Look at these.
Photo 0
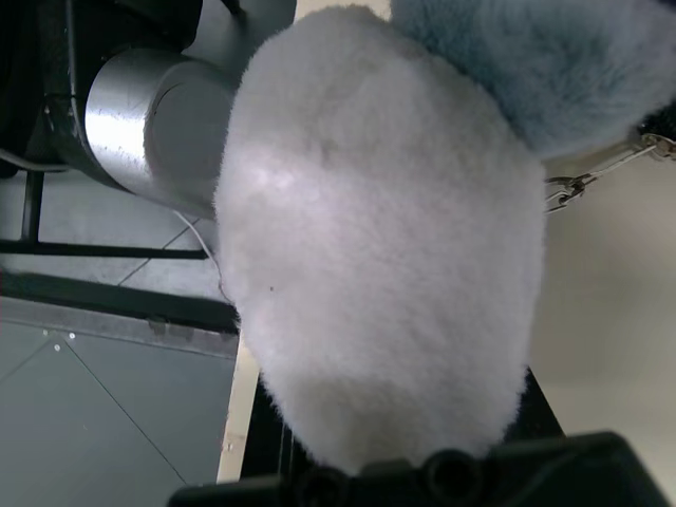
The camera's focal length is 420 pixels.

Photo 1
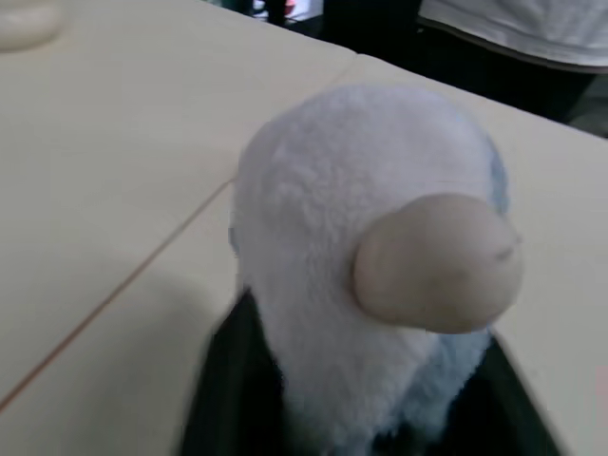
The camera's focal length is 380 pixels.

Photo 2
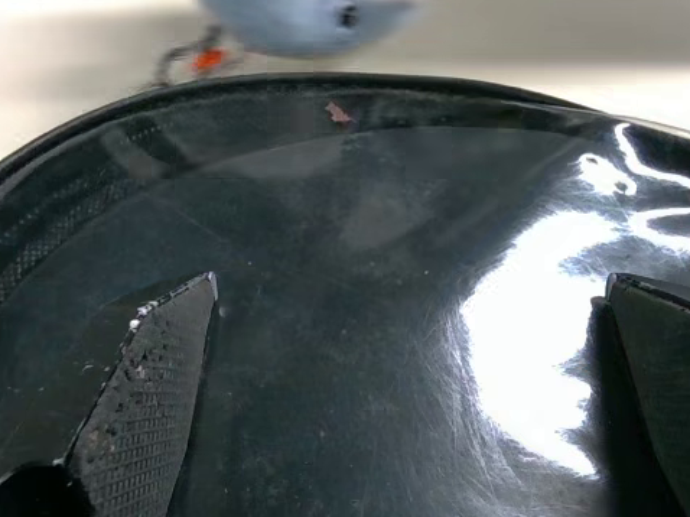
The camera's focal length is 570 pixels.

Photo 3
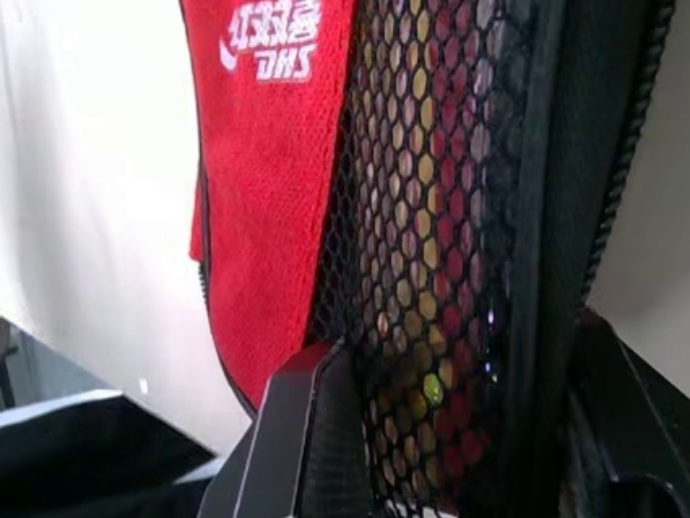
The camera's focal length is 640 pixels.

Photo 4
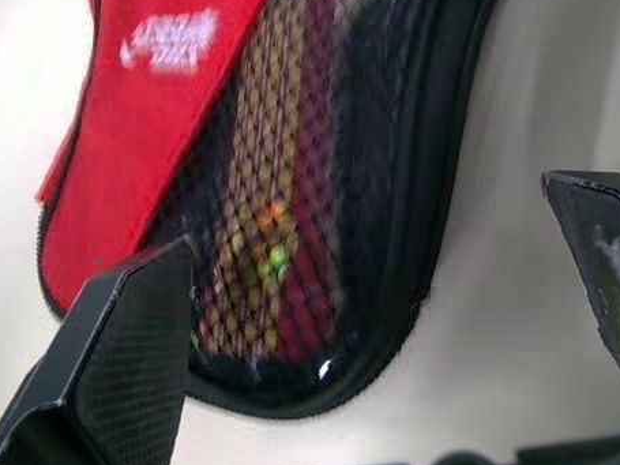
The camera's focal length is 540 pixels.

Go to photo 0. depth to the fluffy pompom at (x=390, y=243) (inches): 2
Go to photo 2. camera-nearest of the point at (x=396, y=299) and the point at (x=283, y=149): point at (x=396, y=299)
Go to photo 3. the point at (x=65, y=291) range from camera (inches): 10
